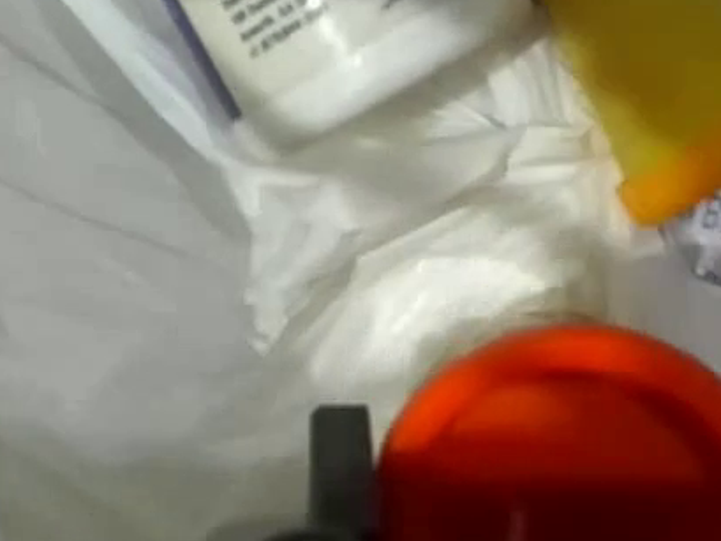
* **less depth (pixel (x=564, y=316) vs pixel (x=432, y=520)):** pixel (x=432, y=520)
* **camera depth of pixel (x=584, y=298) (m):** 0.21
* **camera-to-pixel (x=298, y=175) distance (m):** 0.18
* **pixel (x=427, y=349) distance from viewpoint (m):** 0.21
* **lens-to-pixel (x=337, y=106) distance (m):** 0.17
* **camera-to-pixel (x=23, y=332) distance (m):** 0.21
